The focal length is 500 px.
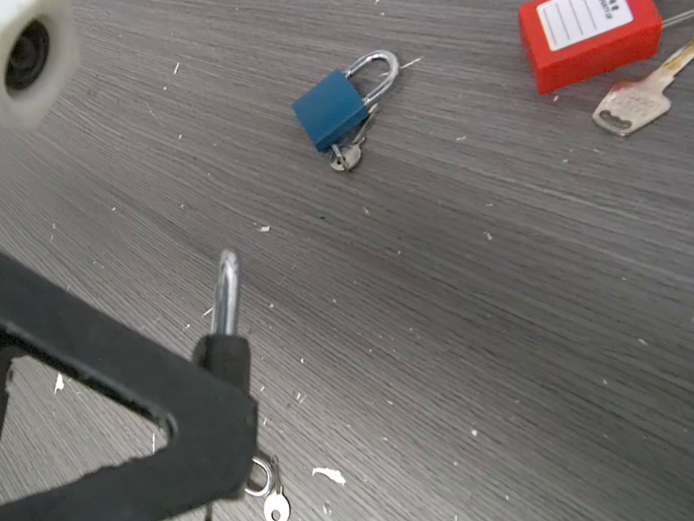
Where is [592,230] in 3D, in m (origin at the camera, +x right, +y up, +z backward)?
(0.099, 0.011, -0.242)

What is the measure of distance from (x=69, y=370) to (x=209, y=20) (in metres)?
0.381

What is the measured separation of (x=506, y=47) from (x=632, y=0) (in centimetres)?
5.4

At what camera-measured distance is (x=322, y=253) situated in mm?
280

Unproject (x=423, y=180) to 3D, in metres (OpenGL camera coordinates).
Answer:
(0.036, 0.038, -0.277)

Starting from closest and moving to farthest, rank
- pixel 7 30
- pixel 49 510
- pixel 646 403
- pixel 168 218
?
pixel 49 510
pixel 7 30
pixel 646 403
pixel 168 218

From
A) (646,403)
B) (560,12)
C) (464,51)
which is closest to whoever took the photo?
(646,403)

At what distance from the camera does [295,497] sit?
236 millimetres

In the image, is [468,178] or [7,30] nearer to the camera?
[7,30]

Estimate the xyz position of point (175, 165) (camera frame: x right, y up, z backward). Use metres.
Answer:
(-0.127, 0.065, -0.348)

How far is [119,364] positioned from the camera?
3.06 inches

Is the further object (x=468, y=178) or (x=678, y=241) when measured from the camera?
(x=468, y=178)

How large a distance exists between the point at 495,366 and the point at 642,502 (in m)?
0.062

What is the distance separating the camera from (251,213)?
0.308 m

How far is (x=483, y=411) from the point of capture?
228 millimetres

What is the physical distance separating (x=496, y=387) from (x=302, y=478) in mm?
95

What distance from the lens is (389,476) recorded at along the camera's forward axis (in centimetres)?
22.8

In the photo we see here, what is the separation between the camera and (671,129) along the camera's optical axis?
0.249 meters

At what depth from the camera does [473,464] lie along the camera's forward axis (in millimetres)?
221

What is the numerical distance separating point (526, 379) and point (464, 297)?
1.61 inches

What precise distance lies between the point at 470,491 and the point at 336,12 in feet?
0.920

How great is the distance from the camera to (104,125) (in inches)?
15.59

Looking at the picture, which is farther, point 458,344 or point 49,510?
point 458,344
